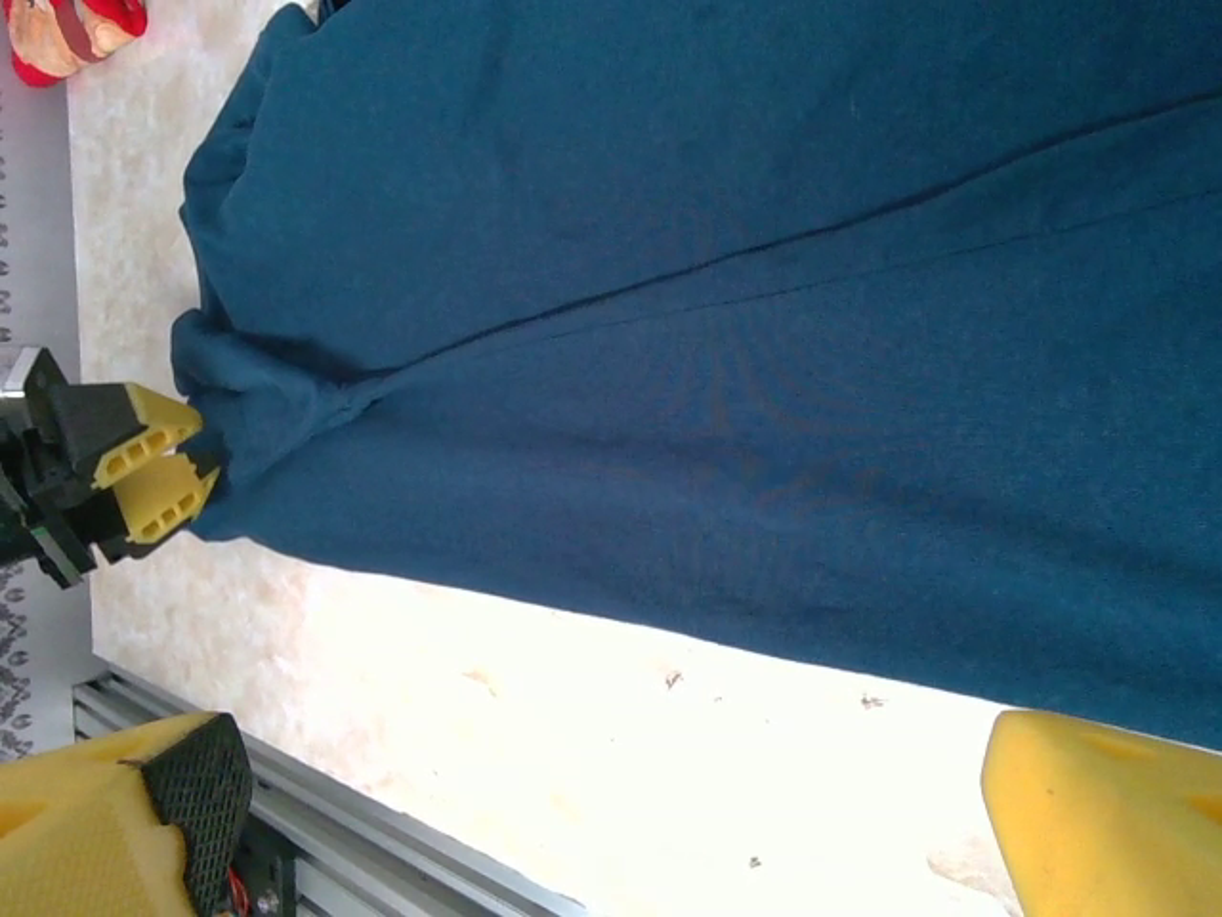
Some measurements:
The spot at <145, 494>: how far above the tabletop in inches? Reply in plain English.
The spot at <145, 494> is 2.5 inches above the tabletop.

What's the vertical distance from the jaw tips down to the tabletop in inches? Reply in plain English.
The tool tip's height over the tabletop is 6.0 inches.

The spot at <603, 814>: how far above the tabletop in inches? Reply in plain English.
Relative to the tabletop, the height of the spot at <603, 814> is 0.0 inches.

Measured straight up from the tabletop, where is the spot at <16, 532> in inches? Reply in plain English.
Relative to the tabletop, the height of the spot at <16, 532> is 4.9 inches.

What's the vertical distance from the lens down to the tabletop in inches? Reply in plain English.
The camera is 8.8 inches above the tabletop.

